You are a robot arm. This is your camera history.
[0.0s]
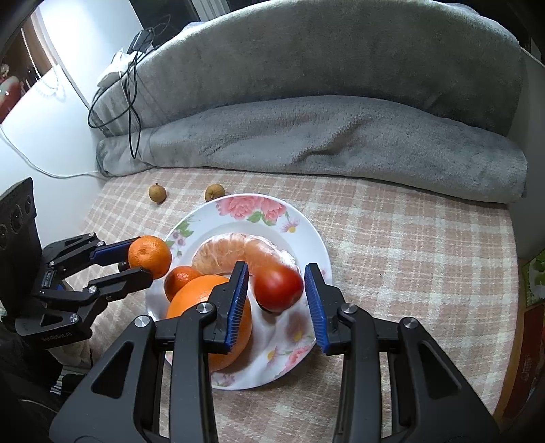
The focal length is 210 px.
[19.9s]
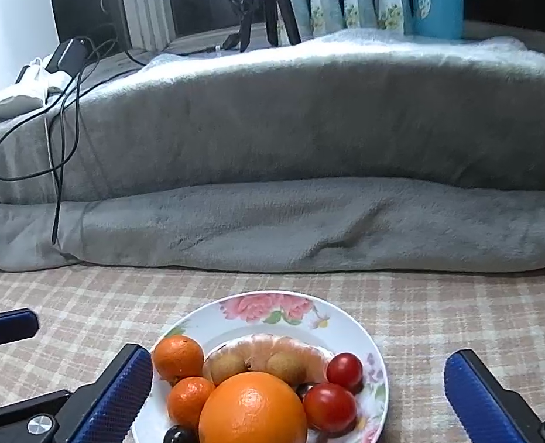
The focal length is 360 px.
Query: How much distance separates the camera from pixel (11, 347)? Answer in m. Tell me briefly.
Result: 0.316 m, roughly.
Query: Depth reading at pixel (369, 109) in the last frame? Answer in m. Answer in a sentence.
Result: It's about 0.311 m away.
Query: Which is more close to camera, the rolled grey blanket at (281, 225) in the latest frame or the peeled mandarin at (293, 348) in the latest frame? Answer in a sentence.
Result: The peeled mandarin is closer to the camera.
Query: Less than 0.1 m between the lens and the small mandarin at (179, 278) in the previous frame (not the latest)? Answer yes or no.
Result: no
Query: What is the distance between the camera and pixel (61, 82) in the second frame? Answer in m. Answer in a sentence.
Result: I'd say 0.437 m.
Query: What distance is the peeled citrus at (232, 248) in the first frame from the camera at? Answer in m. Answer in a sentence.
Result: It's about 0.181 m away.
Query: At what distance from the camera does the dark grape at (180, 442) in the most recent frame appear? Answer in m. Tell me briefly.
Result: Estimated at 0.184 m.
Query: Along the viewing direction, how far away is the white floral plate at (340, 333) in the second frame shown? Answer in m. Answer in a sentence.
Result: It's 0.253 m away.
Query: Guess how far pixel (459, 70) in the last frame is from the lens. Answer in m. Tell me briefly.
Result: Approximately 0.269 m.
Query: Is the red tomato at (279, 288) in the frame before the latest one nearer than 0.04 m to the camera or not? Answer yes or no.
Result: no
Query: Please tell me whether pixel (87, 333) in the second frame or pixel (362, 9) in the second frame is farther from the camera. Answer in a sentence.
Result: My answer is pixel (362, 9) in the second frame.
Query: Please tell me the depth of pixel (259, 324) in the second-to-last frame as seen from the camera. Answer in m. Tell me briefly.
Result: Roughly 0.158 m.
